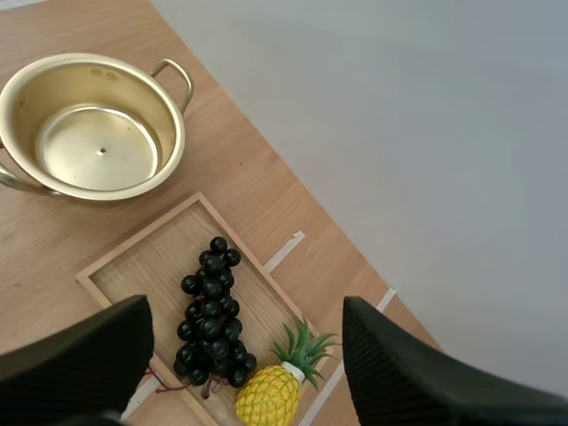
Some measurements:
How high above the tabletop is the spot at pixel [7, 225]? 0 mm
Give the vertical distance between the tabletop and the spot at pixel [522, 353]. 121 mm
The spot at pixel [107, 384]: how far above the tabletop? 304 mm
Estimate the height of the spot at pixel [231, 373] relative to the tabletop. 41 mm
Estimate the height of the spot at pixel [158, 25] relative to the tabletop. 0 mm
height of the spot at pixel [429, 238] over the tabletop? 123 mm
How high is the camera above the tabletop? 412 mm
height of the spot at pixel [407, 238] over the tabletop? 93 mm
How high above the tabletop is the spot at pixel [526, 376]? 101 mm
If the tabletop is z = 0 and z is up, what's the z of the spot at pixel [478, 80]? 276 mm
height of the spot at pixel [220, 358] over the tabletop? 64 mm
